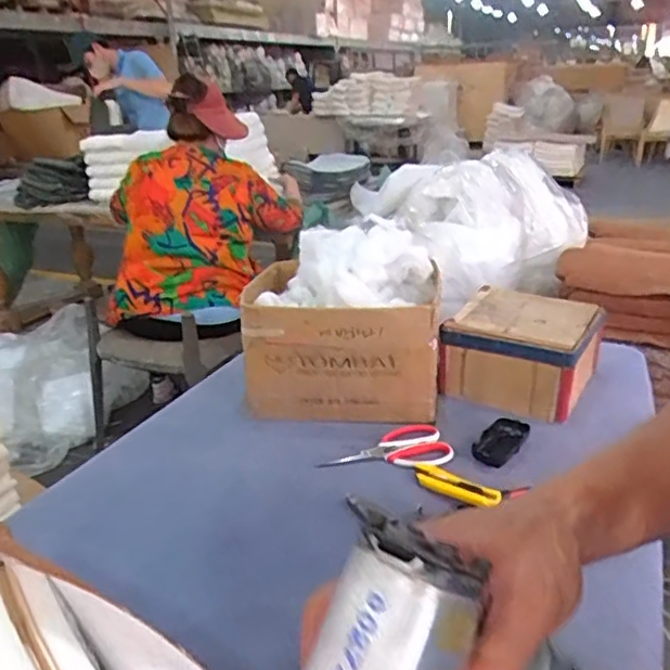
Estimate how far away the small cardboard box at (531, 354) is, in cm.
111.3
